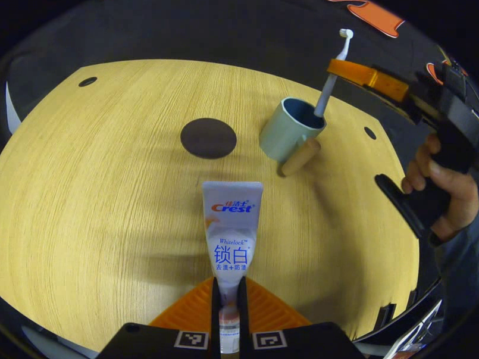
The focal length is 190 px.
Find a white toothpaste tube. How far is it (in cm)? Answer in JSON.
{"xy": [231, 231], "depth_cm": 13.2}
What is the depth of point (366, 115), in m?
0.592
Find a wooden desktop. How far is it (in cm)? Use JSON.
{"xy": [85, 207], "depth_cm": 26.5}
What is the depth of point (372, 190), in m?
0.411
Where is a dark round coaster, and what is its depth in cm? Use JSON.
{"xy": [208, 139], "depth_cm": 36.2}
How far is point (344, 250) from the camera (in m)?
0.324
